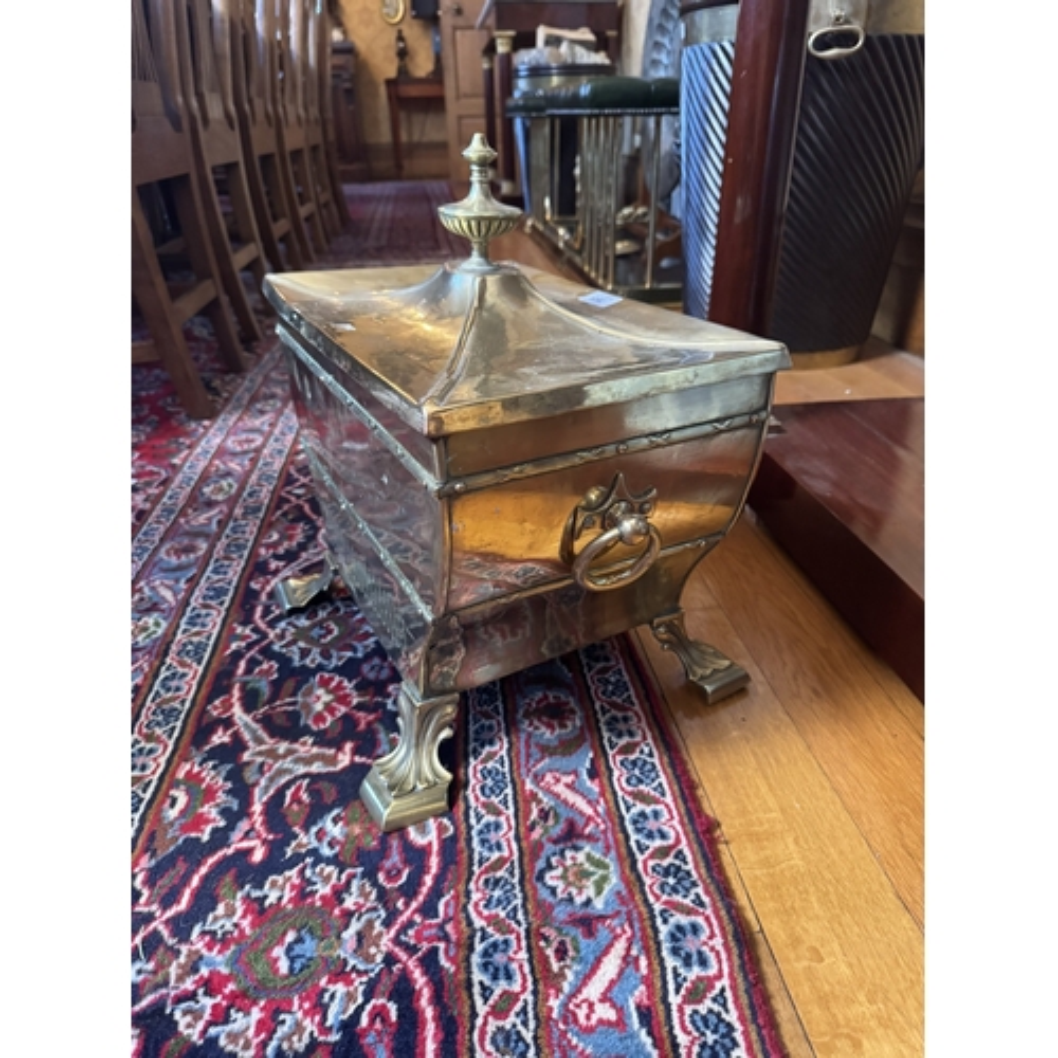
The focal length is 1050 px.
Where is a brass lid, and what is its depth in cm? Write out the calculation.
Position in the image: (502, 331)
Edge pixels: (269, 301), (786, 365)
Size in pixels = sqrt((786 - 269)^2 + (365 - 301)^2) = 521 px
True size: about 36.1 cm
Distance = focal length * true size / size in pixels = 1050 * 36.1 / 521 = 72.8 cm
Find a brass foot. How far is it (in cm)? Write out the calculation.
Position in the image: (413, 764)
Edge pixels: (388, 830), (432, 699)
Size in pixels = sqrt((432 - 388)^2 + (830 - 699)^2) = 138 px
True size: about 10.4 cm
Distance = focal length * true size / size in pixels = 1050 * 10.4 / 138 = 79.1 cm
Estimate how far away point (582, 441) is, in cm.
69.2
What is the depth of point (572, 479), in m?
0.70
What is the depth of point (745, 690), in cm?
92.1
